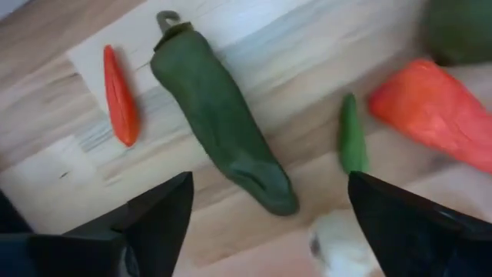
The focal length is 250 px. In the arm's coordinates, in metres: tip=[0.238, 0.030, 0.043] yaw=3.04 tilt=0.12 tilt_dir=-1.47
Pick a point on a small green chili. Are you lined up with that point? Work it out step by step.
Small green chili: pixel (350, 138)
Where the gripper would land: (268, 162)
Offset right in the image ≈ 0.049 m
Offset up in the image ≈ 0.011 m
Image right, in the arm's axes = (cos(yaw), sin(yaw)) = (cos(3.04), sin(3.04)) = (-0.995, 0.101)
Image up, in the arm's axes = (-sin(yaw), cos(yaw)) = (-0.101, -0.995)
Move = offset right × image right + offset up × image up = 0.049 × (-0.995, 0.101) + 0.011 × (-0.101, -0.995) = (-0.050, -0.006) m
Target = tip + move = (0.238, 0.030) + (-0.050, -0.006) = (0.188, 0.024) m
Distance to move = √((-0.050)² + (-0.006)²) = 0.050 m
Lined up (within 0.02 m)? 0.050 ≥ 0.02, so no
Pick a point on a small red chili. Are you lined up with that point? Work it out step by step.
Small red chili: pixel (120, 97)
Where the gripper would land: (268, 162)
Offset right in the image ≈ -0.089 m
Offset up in the image ≈ 0.036 m
Image right, in the arm's axes = (cos(yaw), sin(yaw)) = (cos(3.04), sin(3.04)) = (-0.995, 0.101)
Image up, in the arm's axes = (-sin(yaw), cos(yaw)) = (-0.101, -0.995)
Move = offset right × image right + offset up × image up = -0.089 × (-0.995, 0.101) + 0.036 × (-0.101, -0.995) = (0.085, -0.045) m
Target = tip + move = (0.238, 0.030) + (0.085, -0.045) = (0.323, -0.015) m
Distance to move = √(0.085² + (-0.045)²) = 0.096 m
Lined up (within 0.02 m)? 0.096 ≥ 0.02, so no
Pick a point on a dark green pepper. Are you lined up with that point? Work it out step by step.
Dark green pepper: pixel (219, 126)
Where the gripper would land: (268, 162)
Offset right in the image ≈ -0.026 m
Offset up in the image ≈ 0.021 m
Image right, in the arm's axes = (cos(yaw), sin(yaw)) = (cos(3.04), sin(3.04)) = (-0.995, 0.101)
Image up, in the arm's axes = (-sin(yaw), cos(yaw)) = (-0.101, -0.995)
Move = offset right × image right + offset up × image up = -0.026 × (-0.995, 0.101) + 0.021 × (-0.101, -0.995) = (0.024, -0.024) m
Target = tip + move = (0.238, 0.030) + (0.024, -0.024) = (0.262, 0.006) m
Distance to move = √(0.024² + (-0.024)²) = 0.034 m
Lined up (within 0.02 m)? 0.034 ≥ 0.02, so no
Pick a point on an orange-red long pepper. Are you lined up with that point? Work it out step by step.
Orange-red long pepper: pixel (434, 115)
Where the gripper would land: (268, 162)
Offset right in the image ≈ 0.083 m
Offset up in the image ≈ 0.028 m
Image right, in the arm's axes = (cos(yaw), sin(yaw)) = (cos(3.04), sin(3.04)) = (-0.995, 0.101)
Image up, in the arm's axes = (-sin(yaw), cos(yaw)) = (-0.101, -0.995)
Move = offset right × image right + offset up × image up = 0.083 × (-0.995, 0.101) + 0.028 × (-0.101, -0.995) = (-0.085, -0.019) m
Target = tip + move = (0.238, 0.030) + (-0.085, -0.019) = (0.153, 0.011) m
Distance to move = √((-0.085)² + (-0.019)²) = 0.087 m
Lined up (within 0.02 m)? 0.087 ≥ 0.02, so no
